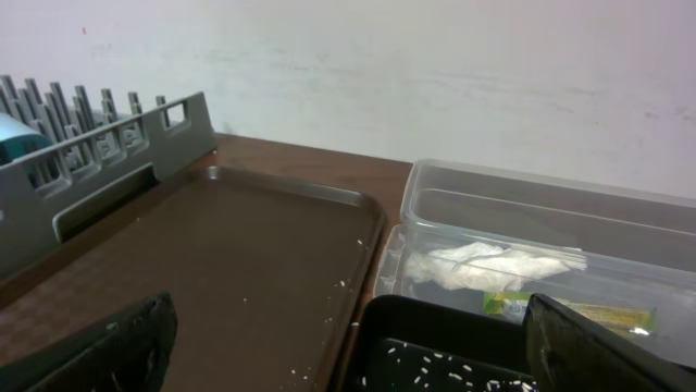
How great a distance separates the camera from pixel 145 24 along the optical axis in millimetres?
635

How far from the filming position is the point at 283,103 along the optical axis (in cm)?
63.1

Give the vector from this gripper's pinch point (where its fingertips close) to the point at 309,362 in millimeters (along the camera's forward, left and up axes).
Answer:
(177, 27, -94)

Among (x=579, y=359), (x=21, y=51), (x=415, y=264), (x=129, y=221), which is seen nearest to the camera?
(x=579, y=359)

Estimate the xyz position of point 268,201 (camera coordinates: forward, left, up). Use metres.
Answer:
(0.474, 0.103, -0.010)

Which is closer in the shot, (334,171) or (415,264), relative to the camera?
(415,264)

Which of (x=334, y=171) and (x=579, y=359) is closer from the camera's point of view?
(x=579, y=359)

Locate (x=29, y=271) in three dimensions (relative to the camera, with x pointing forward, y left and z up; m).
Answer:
(0.331, 0.298, -0.073)

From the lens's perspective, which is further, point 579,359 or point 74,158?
point 74,158

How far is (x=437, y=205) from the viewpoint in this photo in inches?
15.13

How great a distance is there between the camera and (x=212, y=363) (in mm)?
266

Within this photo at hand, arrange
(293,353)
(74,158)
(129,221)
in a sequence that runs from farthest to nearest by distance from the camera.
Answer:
(129,221) → (74,158) → (293,353)

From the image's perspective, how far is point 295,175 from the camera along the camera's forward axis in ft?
1.805

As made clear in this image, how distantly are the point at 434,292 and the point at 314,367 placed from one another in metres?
0.121

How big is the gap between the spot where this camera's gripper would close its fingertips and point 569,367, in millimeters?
53

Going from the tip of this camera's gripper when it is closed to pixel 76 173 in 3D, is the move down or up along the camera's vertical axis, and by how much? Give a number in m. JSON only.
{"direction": "up", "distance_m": 0.058}

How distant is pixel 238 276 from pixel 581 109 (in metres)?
0.521

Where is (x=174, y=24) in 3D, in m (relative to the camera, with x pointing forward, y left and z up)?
(0.620, 0.301, 0.301)

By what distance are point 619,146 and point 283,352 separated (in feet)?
1.811

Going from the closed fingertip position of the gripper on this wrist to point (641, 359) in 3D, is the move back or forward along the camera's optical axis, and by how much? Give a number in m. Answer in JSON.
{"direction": "back", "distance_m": 0.034}

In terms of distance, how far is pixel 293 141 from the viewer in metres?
0.657

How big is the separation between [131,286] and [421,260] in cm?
27.0

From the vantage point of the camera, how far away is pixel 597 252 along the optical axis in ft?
1.206

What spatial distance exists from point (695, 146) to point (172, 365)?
694 millimetres

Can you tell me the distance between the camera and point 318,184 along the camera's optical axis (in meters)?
0.498

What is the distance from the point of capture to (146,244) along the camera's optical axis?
38.2 cm
